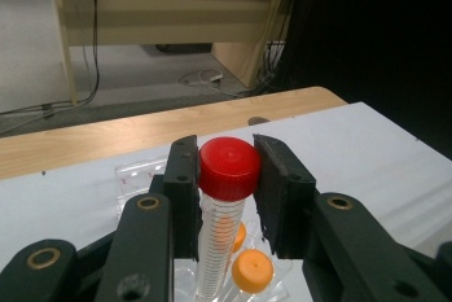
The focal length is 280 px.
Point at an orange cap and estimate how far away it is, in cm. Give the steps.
Location: (253, 266)
Opposite edges: (235, 260), (269, 282)
Size in pixels = sqrt((269 - 235)^2 + (282 - 260)^2) = 40 px
Physical size ≈ 2.0 cm
Depth = focal length * physical size / size in pixels = 280 * 2.0 / 40 = 14.0 cm
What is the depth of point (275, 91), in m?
1.603
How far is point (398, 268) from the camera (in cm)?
4.9
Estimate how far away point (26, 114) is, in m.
1.435
